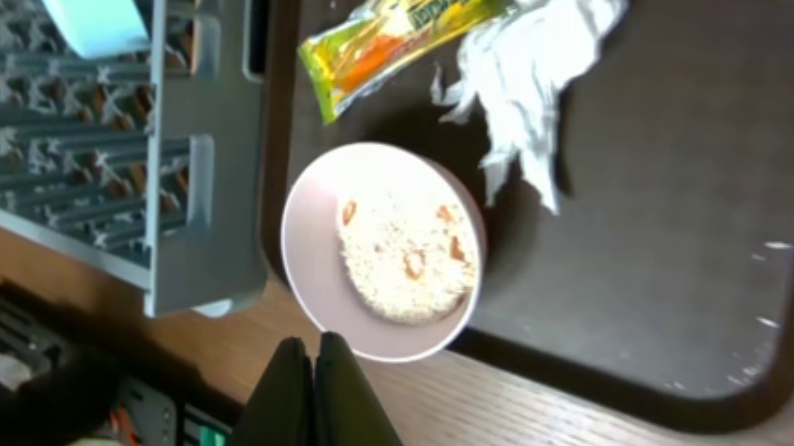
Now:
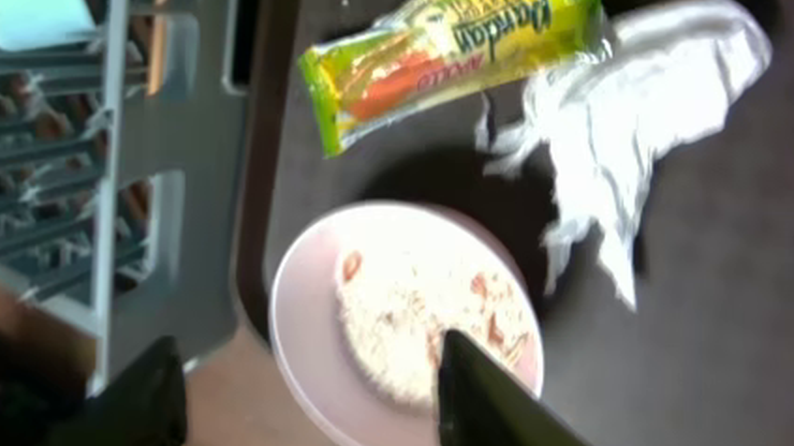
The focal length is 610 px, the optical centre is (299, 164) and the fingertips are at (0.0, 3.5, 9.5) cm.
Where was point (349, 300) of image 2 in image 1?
[348, 239]
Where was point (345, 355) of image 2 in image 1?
[347, 284]
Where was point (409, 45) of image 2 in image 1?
[378, 30]
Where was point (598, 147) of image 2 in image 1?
[507, 83]
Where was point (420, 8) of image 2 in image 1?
out of view
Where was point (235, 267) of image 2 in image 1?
[259, 225]
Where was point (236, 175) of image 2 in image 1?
[258, 147]
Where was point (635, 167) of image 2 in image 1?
[538, 97]
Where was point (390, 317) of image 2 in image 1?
[377, 248]
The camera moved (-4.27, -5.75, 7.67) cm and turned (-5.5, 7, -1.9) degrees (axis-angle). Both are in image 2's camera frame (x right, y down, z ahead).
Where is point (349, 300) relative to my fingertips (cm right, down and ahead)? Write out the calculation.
Match in image 1: (348, 239)
Lens distortion: small
With the camera's turn undone = (348, 239) rotated by (5.5, -7, 1.9) degrees = (272, 180)
Disparity in y = 180 - 300 = -120 px
Pixels from centre = 180 - 164 = 16 px
Depth = (focal length * move down - pixels from centre * move ahead) / disparity = (610 * (-5.75) - 16 * 7.67) / (-120) = (-3507.5 - 122.72) / (-120) = -3630.22 / (-120) = 30.3 cm
Right of the camera = (x - centre x) * depth / focal length = (349 - 299) * 30.3 / 610 = 2.5 cm
Down from the camera = (y - centre y) * depth / focal length = (300 - 164) * 30.3 / 610 = 6.8 cm
From the fingertips = (right, down, depth) - fingertips = (2.5, 6.8, 30.3) - (0.0, 3.5, 9.5) = (2.5, 3.3, 20.8) cm
If I closed now, would that point be between the fingertips? no
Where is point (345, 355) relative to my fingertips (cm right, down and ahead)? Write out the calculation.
Match in image 1: (347, 284)
Lens distortion: small
With the camera's turn undone = (347, 284) rotated by (5.5, -7, 1.9) degrees = (269, 224)
Disparity in y = 224 - 355 = -131 px
Pixels from centre = 224 - 164 = 60 px
Depth = (focal length * move down - pixels from centre * move ahead) / disparity = (610 * (-5.75) - 60 * 7.67) / (-131) = (-3507.5 - 460.2) / (-131) = -3967.7 / (-131) = 30.3 cm
Right of the camera = (x - centre x) * depth / focal length = (345 - 299) * 30.3 / 610 = 2.3 cm
Down from the camera = (y - centre y) * depth / focal length = (355 - 164) * 30.3 / 610 = 9.5 cm
From the fingertips = (right, down, depth) - fingertips = (2.3, 9.5, 30.3) - (0.0, 3.5, 9.5) = (2.3, 6.0, 20.8) cm
If I closed now, would that point be between the fingertips? no
